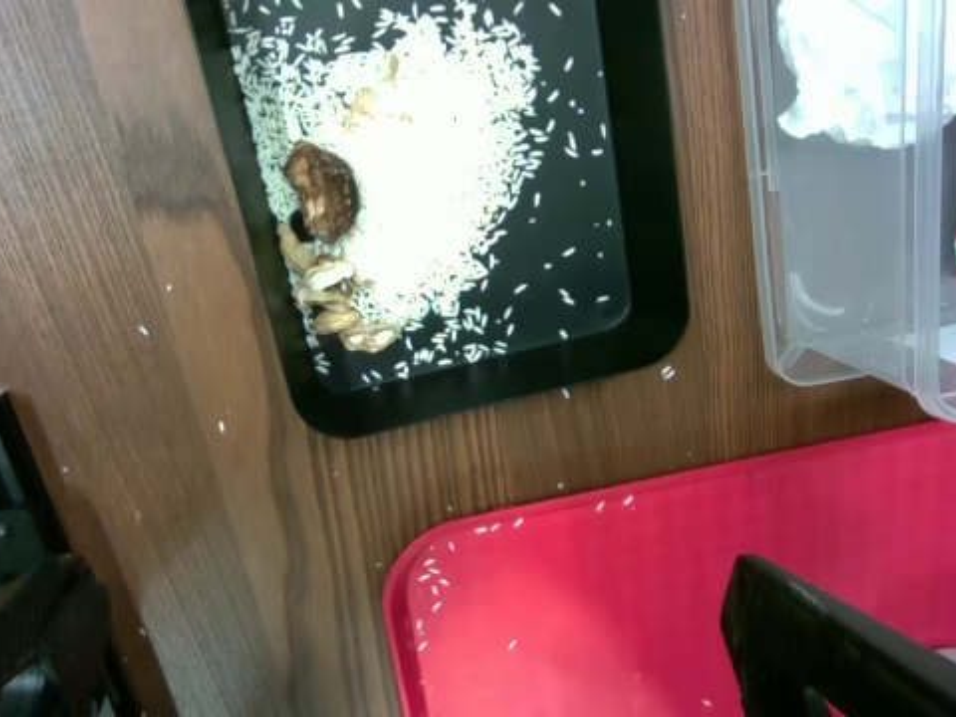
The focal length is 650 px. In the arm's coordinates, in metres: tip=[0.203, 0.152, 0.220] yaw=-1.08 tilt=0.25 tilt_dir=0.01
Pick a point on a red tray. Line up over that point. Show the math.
Red tray: pixel (554, 598)
Where the gripper would land: (358, 319)
Error right in the image ≈ 0.114 m
Error up in the image ≈ -0.169 m
Image right, in the arm's axes = (cos(yaw), sin(yaw)) = (cos(-1.08), sin(-1.08)) = (0.471, -0.882)
Image up, in the arm's axes = (-sin(yaw), cos(yaw)) = (0.882, 0.471)
Move = error right × image right + error up × image up = 0.114 × (0.471, -0.882) + (-0.169) × (0.882, 0.471) = (-0.095, -0.180) m
New position = tip + move = (0.203, 0.152) + (-0.095, -0.180) = (0.108, -0.028) m
Distance to move = √((-0.095)² + (-0.180)²) = 0.204 m
Lined up already (within 0.02 m)? 0.204 ≥ 0.02, so no
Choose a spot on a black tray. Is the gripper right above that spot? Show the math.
Black tray: pixel (628, 331)
Where the gripper would land: (358, 319)
Error right in the image ≈ 0.141 m
Error up in the image ≈ -0.007 m
Image right, in the arm's axes = (cos(yaw), sin(yaw)) = (cos(-1.08), sin(-1.08)) = (0.471, -0.882)
Image up, in the arm's axes = (-sin(yaw), cos(yaw)) = (0.882, 0.471)
Move = error right × image right + error up × image up = 0.141 × (0.471, -0.882) + (-0.007) × (0.882, 0.471) = (0.060, -0.128) m
New position = tip + move = (0.203, 0.152) + (0.060, -0.128) = (0.263, 0.024) m
Distance to move = √(0.060² + (-0.128)²) = 0.141 m
Lined up (within 0.02 m)? 0.141 ≥ 0.02, so no
